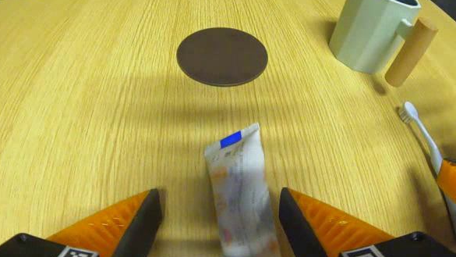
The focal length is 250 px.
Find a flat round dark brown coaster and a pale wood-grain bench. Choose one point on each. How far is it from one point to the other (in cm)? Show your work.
Flat round dark brown coaster: at (222, 56), depth ≈ 25.5 cm
Pale wood-grain bench: at (47, 101), depth ≈ 20.4 cm
Gap in the image plane ≈ 17.9 cm
Depth gap = 25.5 - 20.4 = 5.1 cm
Total distance = √(gap in the image plane² + depth gap²) = √(17.9² + 5.1²) = 18.6 cm
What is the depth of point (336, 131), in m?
0.20
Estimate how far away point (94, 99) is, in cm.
21.0
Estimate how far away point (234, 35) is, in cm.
27.9
